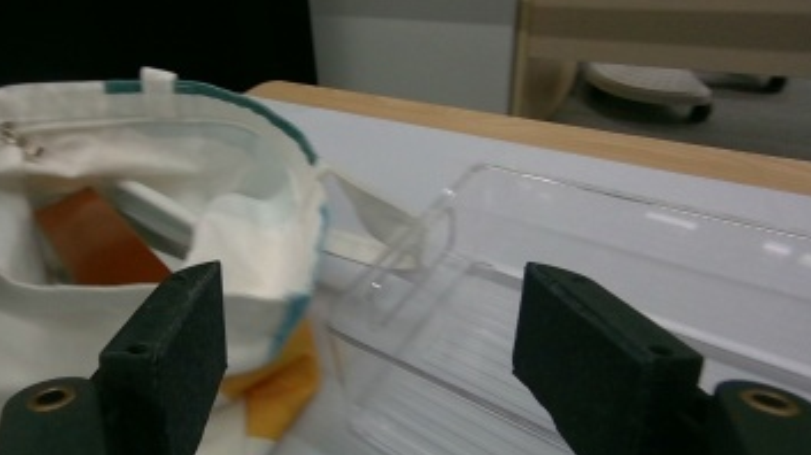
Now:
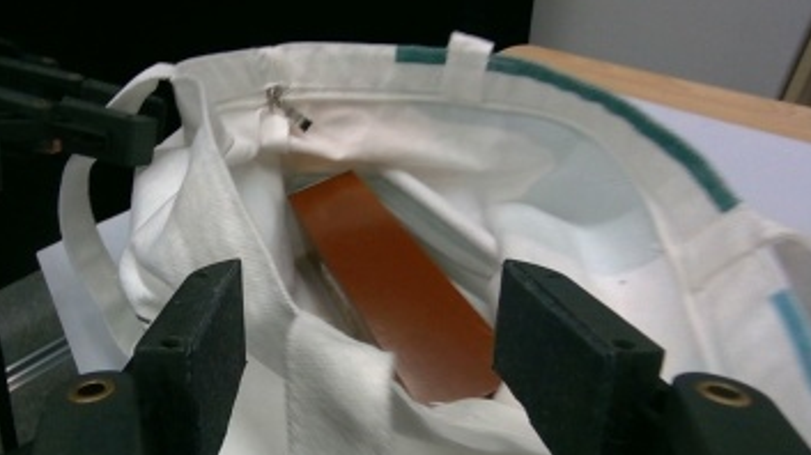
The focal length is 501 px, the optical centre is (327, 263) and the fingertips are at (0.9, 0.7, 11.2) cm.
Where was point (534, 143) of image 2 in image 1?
[228, 145]
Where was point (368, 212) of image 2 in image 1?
[108, 219]
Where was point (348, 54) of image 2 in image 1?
[64, 90]
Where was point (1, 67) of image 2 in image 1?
out of view
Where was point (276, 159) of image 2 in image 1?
[19, 183]
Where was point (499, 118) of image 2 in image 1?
[197, 129]
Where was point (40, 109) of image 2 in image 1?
out of view
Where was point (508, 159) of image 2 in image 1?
[215, 160]
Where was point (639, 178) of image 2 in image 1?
[282, 155]
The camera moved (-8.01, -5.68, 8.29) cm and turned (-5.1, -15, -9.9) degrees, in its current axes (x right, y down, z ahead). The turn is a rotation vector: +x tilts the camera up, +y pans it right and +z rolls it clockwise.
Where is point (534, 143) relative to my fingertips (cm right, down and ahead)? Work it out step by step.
Same point in image 1: (228, 145)
Lens distortion: small
Without the rotation = (228, 145) rotated by (5.1, 15, 9.9) degrees = (385, 94)
Shift in x = 385 - 534 = -149 px
Pixels from centre = 385 - 327 = 58 px
Depth = (focal length * move right - pixels from centre * move ahead) / shift = (501 * (-8.01) - 58 * 8.29) / (-149) = (-4013.01 - 480.82) / (-149) = -4493.83 / (-149) = 30.2 cm
Right of the camera = (x - centre x) * depth / focal length = (534 - 327) * 30.2 / 501 = 12.5 cm
Down from the camera = (y - centre y) * depth / focal length = (143 - 263) * 30.2 / 501 = -7.2 cm
Offset = (right, down, depth) - fingertips = (12.5, -7.2, 30.2) - (0.9, 0.7, 11.2) = (11.6, -7.9, 19.0) cm
Between the fingers? no
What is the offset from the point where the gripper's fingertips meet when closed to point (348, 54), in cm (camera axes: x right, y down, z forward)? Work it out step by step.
Same point in image 1: (64, 90)
Lens distortion: small
Without the rotation = (64, 90) rotated by (5.1, 15, 9.9) degrees = (242, 26)
Shift in x = 242 - 348 = -106 px
Pixels from centre = 242 - 327 = -85 px
Depth = (focal length * move right - pixels from centre * move ahead) / shift = (501 * (-8.01) - (-85) * 8.29) / (-106) = (-4013.01 - (-704.65)) / (-106) = -3308.36 / (-106) = 31.2 cm
Right of the camera = (x - centre x) * depth / focal length = (348 - 327) * 31.2 / 501 = 1.3 cm
Down from the camera = (y - centre y) * depth / focal length = (54 - 263) * 31.2 / 501 = -13.0 cm
Offset = (right, down, depth) - fingertips = (1.3, -13.0, 31.2) - (0.9, 0.7, 11.2) = (0.4, -13.7, 20.0) cm
Between the fingers? no
